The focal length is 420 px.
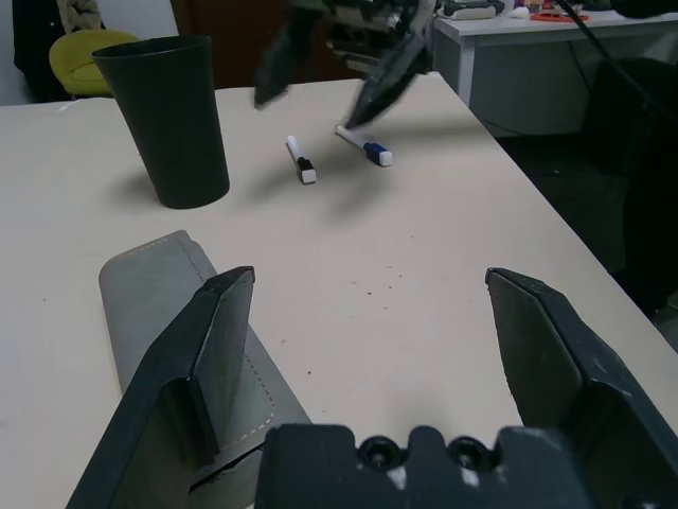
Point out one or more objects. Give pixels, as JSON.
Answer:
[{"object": "grey glasses case", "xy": [160, 309]}]

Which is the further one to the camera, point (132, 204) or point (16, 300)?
point (132, 204)

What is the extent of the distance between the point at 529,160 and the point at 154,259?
2.15 meters

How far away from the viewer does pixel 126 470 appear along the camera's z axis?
0.06 m

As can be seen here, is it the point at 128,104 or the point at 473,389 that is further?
the point at 128,104

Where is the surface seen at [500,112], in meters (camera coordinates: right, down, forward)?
(0.798, -0.710, 2.051)

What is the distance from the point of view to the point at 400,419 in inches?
6.77

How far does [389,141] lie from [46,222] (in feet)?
1.05

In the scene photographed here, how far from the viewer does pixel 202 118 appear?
31.4 cm

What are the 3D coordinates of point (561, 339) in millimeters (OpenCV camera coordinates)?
(46, 17, 86)

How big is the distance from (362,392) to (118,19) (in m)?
2.20

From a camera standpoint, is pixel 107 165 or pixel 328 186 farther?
pixel 107 165

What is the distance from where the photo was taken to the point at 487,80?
6.425 ft

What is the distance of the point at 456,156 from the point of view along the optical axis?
0.39 meters

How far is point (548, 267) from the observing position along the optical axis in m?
0.24

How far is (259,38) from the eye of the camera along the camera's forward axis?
178.9 cm

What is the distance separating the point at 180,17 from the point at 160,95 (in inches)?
71.18

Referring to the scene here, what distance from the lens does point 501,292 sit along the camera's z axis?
0.371 ft
